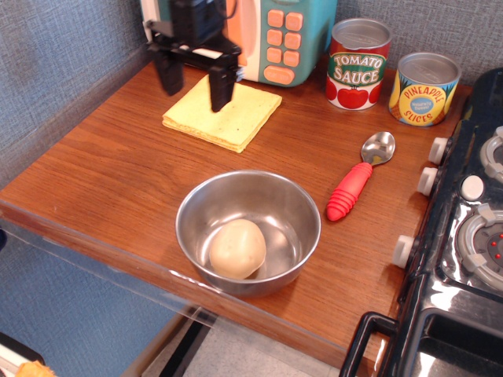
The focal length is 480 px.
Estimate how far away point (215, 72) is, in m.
0.412
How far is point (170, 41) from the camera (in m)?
0.444
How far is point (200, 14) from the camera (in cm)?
39.5
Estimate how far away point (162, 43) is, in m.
0.439
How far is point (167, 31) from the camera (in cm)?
42.7
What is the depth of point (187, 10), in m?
0.390
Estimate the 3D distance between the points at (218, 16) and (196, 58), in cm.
4.1
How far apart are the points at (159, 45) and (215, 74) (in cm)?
6.7
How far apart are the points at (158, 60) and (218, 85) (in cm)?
6.7
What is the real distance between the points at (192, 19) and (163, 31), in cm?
4.6
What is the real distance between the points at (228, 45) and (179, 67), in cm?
7.6
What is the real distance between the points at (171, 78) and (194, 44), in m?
0.060
